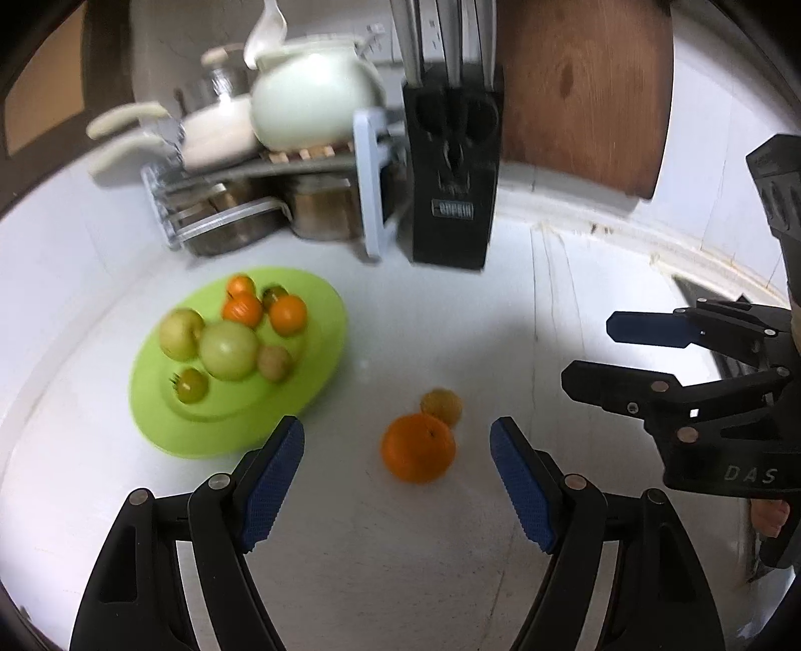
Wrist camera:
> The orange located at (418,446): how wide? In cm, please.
4.0 cm
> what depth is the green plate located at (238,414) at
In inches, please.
7.7 in
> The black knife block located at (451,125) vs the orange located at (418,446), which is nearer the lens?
the orange
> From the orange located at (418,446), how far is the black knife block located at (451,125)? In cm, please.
24.3 cm
